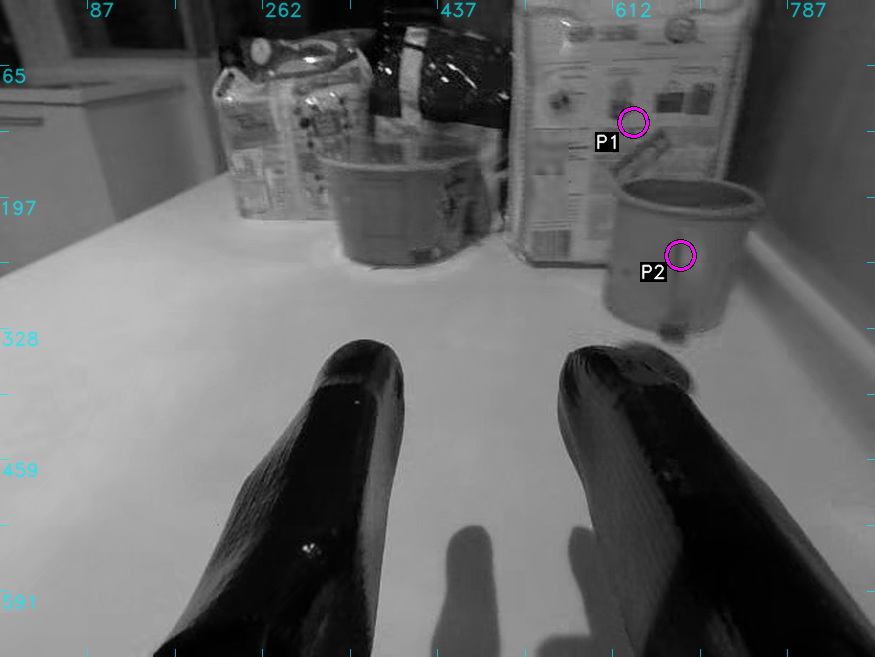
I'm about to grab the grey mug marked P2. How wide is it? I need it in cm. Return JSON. {"answer_cm": 7.5}
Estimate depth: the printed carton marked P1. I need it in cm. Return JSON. {"answer_cm": 37.2}
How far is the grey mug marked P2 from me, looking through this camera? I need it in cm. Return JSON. {"answer_cm": 30.7}
